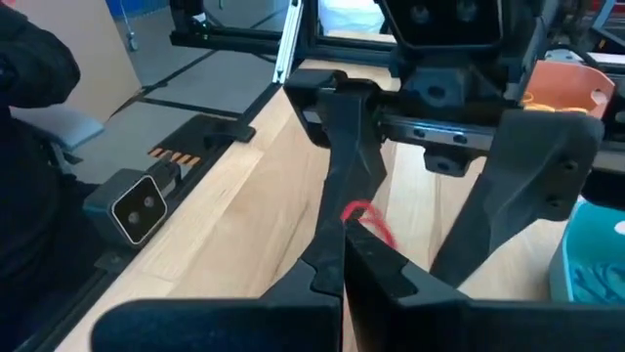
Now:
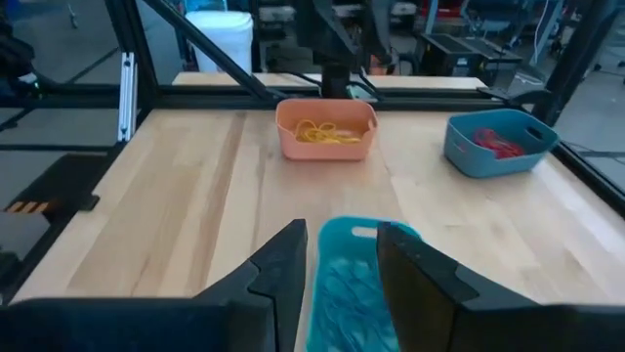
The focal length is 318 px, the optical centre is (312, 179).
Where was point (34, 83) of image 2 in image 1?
[203, 23]
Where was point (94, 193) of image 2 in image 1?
[251, 125]
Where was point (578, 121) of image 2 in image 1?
out of view
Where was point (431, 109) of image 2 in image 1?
out of view
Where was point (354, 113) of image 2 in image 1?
[565, 82]
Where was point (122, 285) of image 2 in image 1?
[280, 225]
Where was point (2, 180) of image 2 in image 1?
[150, 128]
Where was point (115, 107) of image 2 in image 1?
[270, 53]
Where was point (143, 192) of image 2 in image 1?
[299, 133]
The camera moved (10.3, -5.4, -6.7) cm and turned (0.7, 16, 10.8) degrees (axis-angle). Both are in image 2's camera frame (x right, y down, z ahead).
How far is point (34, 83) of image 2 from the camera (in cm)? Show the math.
Match in image 1: (203, 23)
Lens distortion: small
Without the rotation = (203, 23) rotated by (-0.7, -16, -10.8) degrees = (58, 38)
Disparity in y = 38 − 83 = -45 px
Pixels from centre = 38 − 179 = -141 px
Depth = (focal length × move down − pixels from centre × move ahead) ÷ disparity = (318 × (-5.4) − (-141) × (-6.7)) ÷ (-45) = (-1717.2 − 944.7) ÷ (-45) = -2661.9 ÷ (-45) = 59.2 cm
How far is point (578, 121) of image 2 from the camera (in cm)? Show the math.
Match in image 1: out of view, so can't triangulate
Estimated depth ≈ 248.3 cm
